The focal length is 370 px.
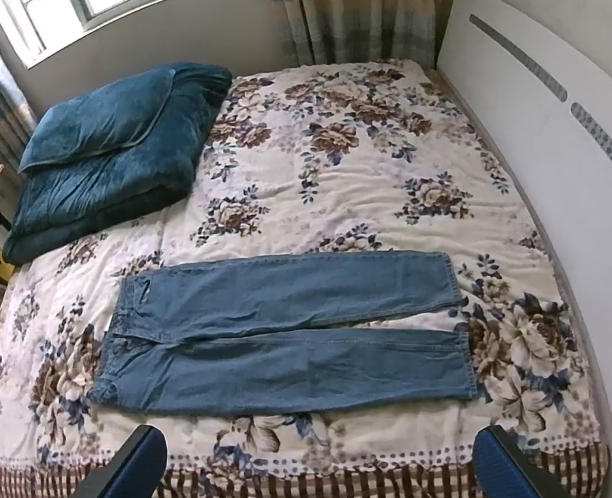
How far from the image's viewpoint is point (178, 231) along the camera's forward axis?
3.584 ft

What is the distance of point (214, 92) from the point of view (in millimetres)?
1475

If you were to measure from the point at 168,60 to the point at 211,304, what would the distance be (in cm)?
158.2

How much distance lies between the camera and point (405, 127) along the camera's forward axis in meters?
1.257

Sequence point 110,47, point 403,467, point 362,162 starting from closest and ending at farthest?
point 403,467 < point 362,162 < point 110,47

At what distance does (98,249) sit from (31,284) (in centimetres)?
34.5

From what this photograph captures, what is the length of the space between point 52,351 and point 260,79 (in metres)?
1.418

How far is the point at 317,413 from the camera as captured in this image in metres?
0.701

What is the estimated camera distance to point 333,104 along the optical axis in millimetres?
1385

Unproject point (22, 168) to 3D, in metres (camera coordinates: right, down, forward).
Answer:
(-1.207, -0.416, 1.205)

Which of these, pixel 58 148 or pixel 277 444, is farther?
pixel 58 148

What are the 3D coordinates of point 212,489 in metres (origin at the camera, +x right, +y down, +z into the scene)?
(-0.198, 0.475, 0.605)

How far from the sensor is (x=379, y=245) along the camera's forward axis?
0.952 metres

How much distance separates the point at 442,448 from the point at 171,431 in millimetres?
584

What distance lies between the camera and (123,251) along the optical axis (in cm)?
108.7

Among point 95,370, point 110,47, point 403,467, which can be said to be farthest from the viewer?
point 110,47

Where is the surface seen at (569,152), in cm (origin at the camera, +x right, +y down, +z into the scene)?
(72.8, -31.4, 81.7)

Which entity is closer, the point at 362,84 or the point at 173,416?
the point at 173,416

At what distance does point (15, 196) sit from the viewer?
1.969m

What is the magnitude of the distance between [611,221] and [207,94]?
4.924ft

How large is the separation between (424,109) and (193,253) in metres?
1.013

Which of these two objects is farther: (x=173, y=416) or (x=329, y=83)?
(x=329, y=83)

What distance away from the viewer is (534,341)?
2.378 feet
